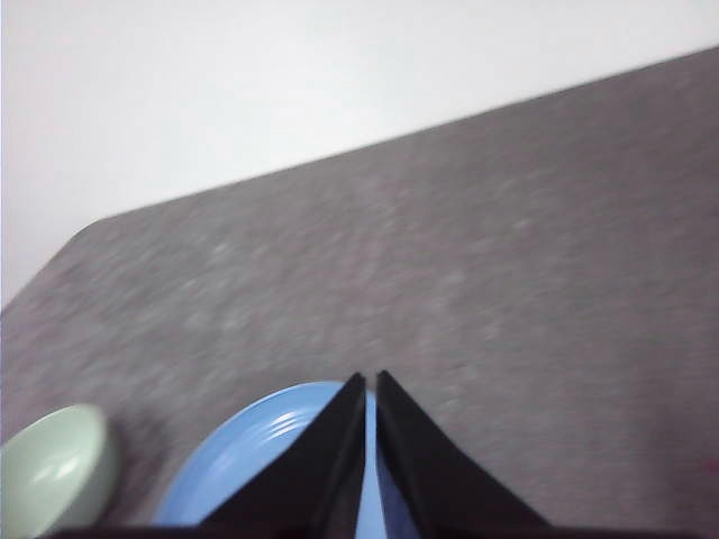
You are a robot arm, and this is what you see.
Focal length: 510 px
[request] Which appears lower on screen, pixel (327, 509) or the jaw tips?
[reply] pixel (327, 509)
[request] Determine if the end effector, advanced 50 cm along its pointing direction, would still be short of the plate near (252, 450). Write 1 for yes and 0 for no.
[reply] 0
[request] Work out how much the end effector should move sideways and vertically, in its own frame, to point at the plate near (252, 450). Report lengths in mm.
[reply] 91 left; 204 down
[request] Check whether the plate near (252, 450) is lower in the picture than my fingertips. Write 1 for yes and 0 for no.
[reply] 1
